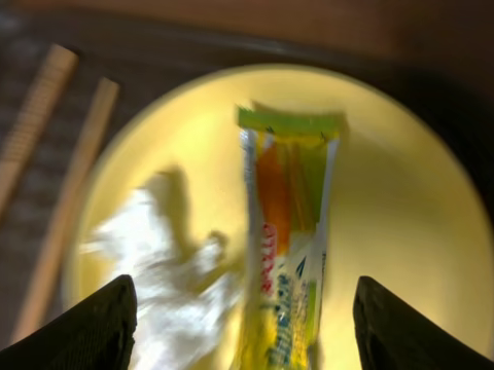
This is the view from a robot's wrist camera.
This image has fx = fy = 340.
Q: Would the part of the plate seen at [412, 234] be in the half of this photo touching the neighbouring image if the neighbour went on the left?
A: No.
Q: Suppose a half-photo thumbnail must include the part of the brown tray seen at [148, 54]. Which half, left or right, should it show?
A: Left.
